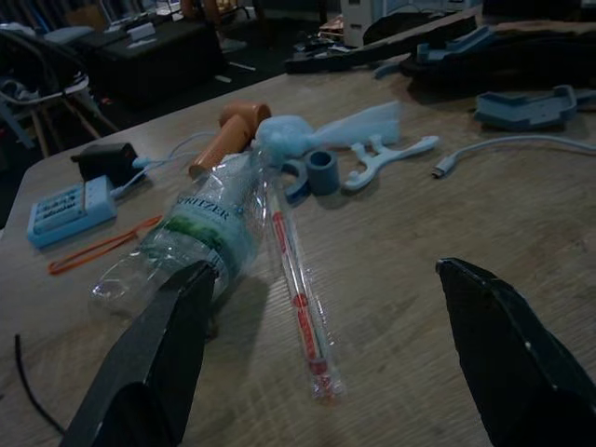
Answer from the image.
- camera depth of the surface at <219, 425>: 0.210 metres
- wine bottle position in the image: No wine bottle in view
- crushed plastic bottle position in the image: <181, 237>
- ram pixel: Can't see any ram
